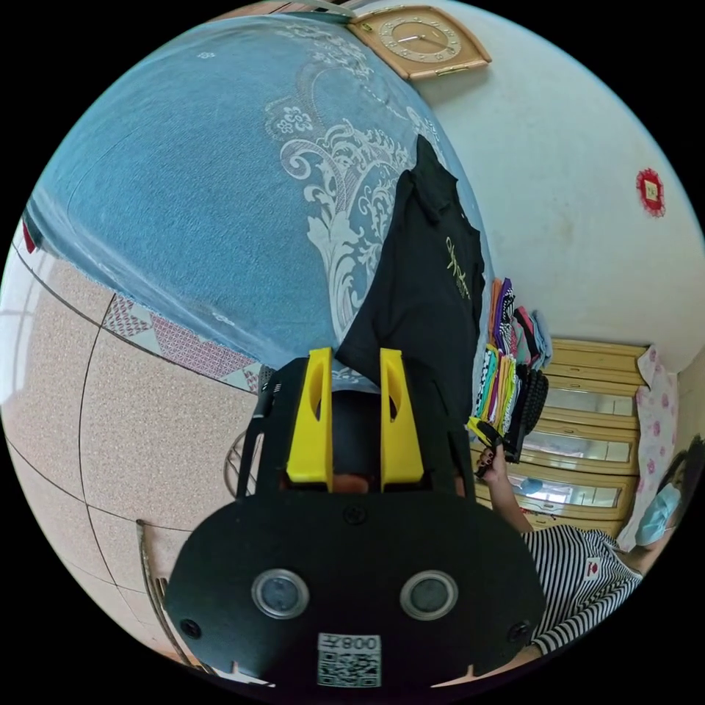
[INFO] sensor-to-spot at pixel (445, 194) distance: 0.551 m.
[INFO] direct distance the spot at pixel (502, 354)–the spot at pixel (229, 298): 1.456 m.
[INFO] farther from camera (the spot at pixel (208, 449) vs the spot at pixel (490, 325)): The spot at pixel (490, 325).
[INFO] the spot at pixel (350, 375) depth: 0.351 m.
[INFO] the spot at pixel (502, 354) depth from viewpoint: 1.148 m.
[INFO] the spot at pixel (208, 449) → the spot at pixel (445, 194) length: 1.437 m.
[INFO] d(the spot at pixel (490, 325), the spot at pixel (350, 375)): 1.333 m.
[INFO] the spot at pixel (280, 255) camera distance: 0.190 m.
